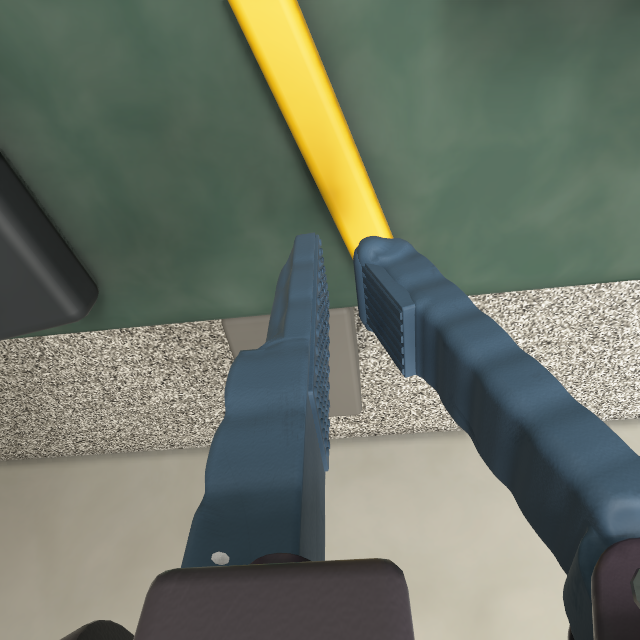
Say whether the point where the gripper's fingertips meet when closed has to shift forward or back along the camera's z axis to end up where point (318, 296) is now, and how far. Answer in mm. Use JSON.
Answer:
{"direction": "back", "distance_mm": 41}

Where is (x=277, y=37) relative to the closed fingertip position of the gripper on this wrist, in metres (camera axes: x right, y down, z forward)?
(-0.021, -0.099, -0.001)

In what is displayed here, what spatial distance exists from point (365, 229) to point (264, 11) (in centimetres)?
11.1

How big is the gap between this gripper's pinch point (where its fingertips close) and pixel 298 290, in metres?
0.047

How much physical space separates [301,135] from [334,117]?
1.8 centimetres

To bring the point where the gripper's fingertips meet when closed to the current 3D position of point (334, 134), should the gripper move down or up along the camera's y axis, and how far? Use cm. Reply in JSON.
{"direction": "up", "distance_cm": 6.7}

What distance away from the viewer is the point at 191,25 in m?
0.215

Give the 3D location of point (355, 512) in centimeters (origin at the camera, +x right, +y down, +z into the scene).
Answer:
(10.5, 56.9, 139.8)

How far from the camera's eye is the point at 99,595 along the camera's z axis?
131.3 cm

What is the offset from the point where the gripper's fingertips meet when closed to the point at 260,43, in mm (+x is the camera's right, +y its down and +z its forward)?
(-28, -97, 1)

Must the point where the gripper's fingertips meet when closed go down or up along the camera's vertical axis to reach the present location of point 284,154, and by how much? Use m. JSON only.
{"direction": "up", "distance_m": 0.066}

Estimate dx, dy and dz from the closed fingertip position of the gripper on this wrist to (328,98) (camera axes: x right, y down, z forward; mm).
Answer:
(1, -80, 16)

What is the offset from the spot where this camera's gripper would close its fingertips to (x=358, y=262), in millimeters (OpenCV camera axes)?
(12, 1, -27)

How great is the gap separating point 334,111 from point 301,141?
0.021 metres

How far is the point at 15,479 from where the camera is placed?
1661 mm

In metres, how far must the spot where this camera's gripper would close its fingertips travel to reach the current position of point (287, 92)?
0.085

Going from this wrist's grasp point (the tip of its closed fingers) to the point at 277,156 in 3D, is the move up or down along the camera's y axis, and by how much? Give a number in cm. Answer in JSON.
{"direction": "up", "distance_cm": 6.5}

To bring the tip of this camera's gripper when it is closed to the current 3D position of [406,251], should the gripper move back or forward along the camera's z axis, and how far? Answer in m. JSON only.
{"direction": "back", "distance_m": 0.031}

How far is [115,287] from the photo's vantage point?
0.310 meters

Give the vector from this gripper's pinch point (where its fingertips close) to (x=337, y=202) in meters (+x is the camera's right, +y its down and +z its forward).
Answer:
(0.007, -0.040, 0.047)
